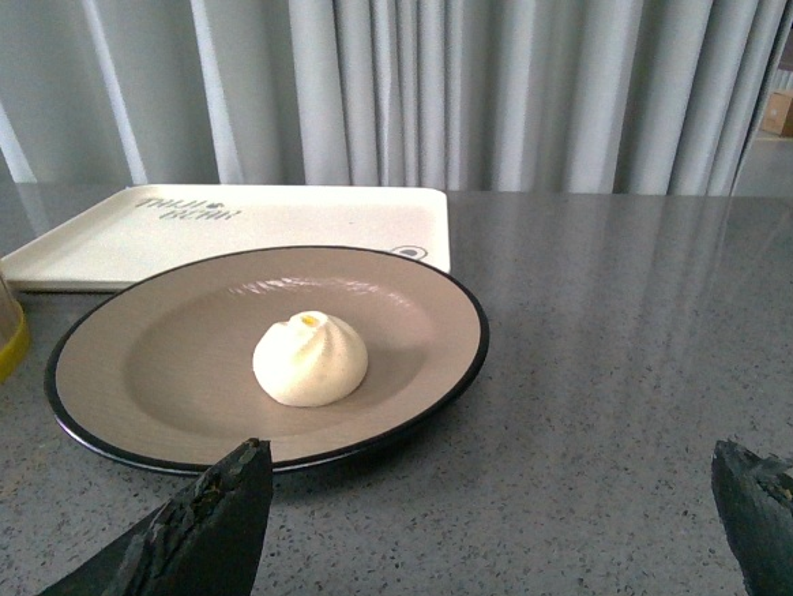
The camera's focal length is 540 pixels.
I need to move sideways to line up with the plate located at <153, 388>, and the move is 156mm to the left.
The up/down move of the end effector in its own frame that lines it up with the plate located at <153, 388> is 96mm down.
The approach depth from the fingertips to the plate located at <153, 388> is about 154mm.
